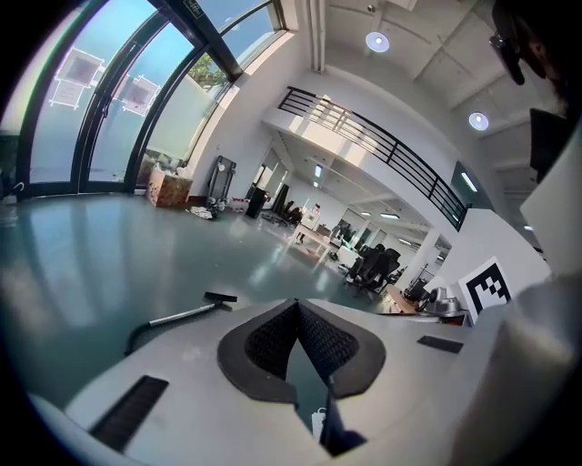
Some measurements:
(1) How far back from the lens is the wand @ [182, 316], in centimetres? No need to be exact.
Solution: 66 centimetres.
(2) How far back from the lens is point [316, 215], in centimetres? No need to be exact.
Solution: 368 centimetres.
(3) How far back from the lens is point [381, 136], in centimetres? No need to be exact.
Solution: 260 centimetres.
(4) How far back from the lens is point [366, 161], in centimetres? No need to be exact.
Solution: 263 centimetres.
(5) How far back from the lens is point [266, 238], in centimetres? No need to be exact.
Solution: 301 centimetres.
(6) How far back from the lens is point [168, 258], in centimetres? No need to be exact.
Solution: 100 centimetres.
